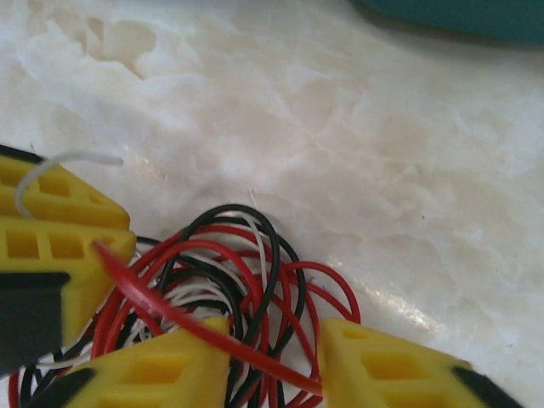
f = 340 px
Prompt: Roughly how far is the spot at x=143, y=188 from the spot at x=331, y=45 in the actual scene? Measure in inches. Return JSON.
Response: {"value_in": 4.6}

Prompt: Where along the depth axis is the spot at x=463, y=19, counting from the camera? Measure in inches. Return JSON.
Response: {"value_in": 5.4}

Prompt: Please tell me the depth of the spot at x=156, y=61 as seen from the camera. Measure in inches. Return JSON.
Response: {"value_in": 6.7}

